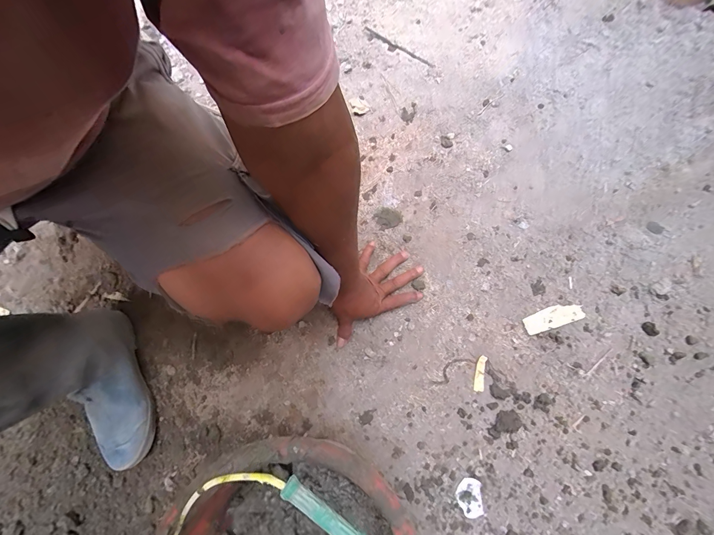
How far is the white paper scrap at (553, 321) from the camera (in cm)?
55.3
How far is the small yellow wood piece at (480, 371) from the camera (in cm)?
54.6
